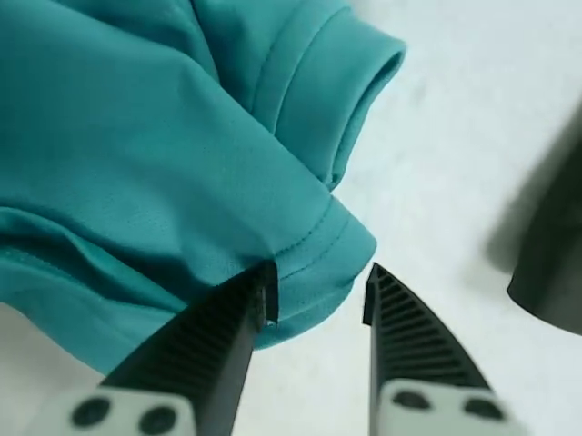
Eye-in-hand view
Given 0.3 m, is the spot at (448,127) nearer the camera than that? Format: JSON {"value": true}
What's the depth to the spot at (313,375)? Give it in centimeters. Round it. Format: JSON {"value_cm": 19}
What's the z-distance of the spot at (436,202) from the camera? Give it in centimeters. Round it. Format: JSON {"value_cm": 15}
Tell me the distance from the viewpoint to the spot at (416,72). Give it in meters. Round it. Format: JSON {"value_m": 0.13}
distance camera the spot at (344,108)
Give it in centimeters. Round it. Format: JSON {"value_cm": 12}
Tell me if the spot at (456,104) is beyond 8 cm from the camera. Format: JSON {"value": true}
